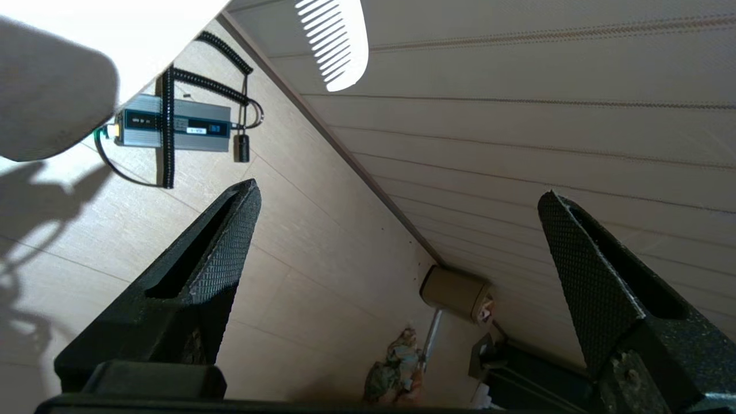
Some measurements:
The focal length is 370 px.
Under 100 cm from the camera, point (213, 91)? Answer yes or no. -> yes
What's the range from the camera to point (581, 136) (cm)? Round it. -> 61 cm
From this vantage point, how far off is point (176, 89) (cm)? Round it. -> 77 cm
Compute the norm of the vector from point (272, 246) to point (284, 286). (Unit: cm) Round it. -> 16 cm
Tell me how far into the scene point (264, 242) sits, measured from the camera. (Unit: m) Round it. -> 1.06 m
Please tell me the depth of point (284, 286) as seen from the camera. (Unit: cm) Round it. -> 117 cm
